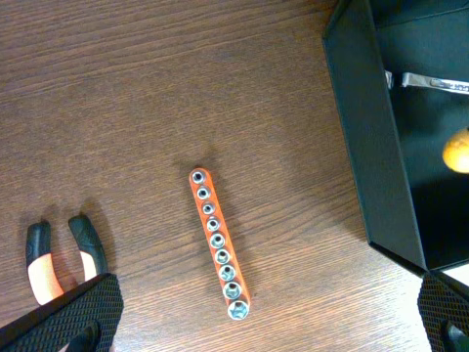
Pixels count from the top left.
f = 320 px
For a straight-on approach to the orange socket rail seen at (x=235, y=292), shift the end effector 2.7 cm left and 11.3 cm down.
In the pointing direction, the distance still to close between the jaws and the orange socket rail is 10.7 cm.
